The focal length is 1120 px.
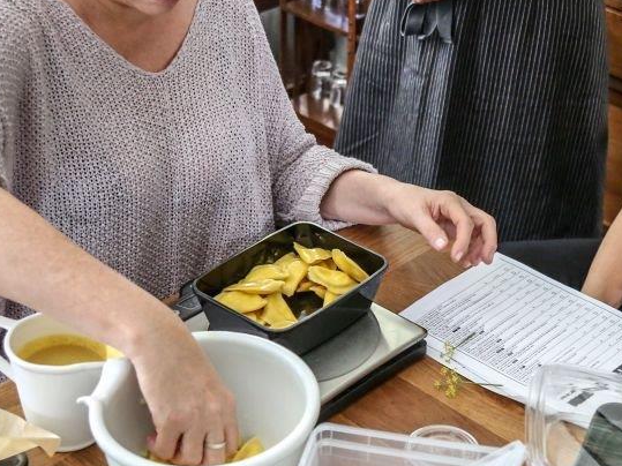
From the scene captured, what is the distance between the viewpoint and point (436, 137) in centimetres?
220

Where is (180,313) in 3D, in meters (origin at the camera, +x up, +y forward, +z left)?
(-0.09, 1.32, 0.15)

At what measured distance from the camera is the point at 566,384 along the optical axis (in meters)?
1.02

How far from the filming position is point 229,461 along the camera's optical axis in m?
1.06

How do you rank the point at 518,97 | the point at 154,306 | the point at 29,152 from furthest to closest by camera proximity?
the point at 518,97, the point at 29,152, the point at 154,306

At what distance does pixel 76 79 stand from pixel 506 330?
618 millimetres

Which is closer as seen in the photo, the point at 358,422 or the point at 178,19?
the point at 358,422

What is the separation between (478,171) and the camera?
2.27m

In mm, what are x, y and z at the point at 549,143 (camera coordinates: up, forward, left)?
(178, 2220, -477)

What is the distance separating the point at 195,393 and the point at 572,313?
0.56m

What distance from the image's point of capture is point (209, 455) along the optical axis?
1050mm

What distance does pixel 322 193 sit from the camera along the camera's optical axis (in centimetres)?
158

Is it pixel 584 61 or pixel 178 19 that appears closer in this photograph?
pixel 178 19

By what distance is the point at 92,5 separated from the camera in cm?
144

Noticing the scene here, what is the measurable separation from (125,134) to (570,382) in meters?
0.71

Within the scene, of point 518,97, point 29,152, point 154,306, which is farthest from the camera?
point 518,97

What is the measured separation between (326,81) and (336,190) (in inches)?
77.7

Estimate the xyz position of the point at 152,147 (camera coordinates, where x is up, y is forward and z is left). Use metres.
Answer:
(0.11, 1.50, 0.21)

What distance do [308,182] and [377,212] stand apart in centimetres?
14

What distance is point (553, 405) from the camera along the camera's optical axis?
0.99 metres

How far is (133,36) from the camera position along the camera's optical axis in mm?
1489

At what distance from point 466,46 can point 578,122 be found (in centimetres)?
29

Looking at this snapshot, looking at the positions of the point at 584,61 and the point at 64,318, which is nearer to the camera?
the point at 64,318
